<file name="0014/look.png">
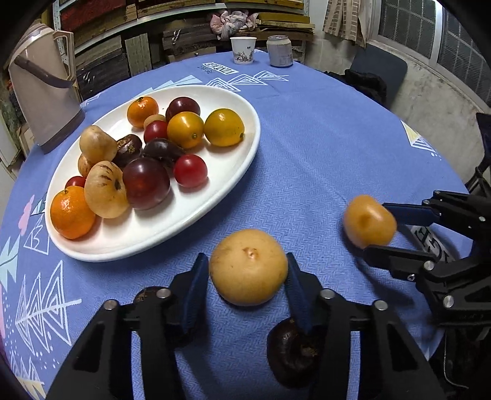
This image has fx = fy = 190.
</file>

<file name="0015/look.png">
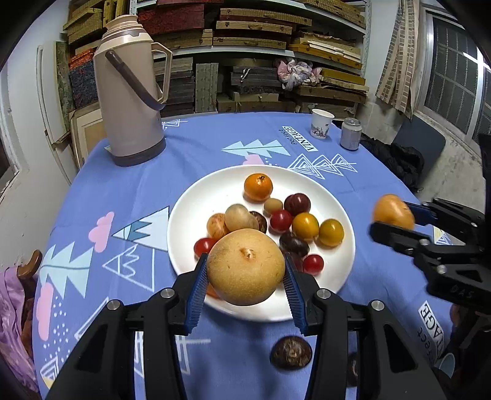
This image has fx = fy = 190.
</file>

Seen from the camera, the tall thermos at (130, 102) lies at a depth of 0.301 m.
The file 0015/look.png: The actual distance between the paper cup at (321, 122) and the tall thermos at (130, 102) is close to 0.519 m.
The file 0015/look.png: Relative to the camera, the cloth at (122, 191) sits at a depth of 0.329 m.
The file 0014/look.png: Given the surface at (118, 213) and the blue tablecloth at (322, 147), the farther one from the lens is the blue tablecloth at (322, 147).
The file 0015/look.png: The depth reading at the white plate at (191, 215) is 0.271 m.
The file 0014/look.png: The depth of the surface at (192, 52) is 0.959 m.
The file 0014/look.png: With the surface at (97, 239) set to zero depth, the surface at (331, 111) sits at 0.127 m.
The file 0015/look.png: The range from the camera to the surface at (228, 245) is 0.099 m.
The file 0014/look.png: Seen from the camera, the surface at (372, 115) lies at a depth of 0.260 m.
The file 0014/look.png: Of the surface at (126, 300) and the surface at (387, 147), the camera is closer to the surface at (126, 300).
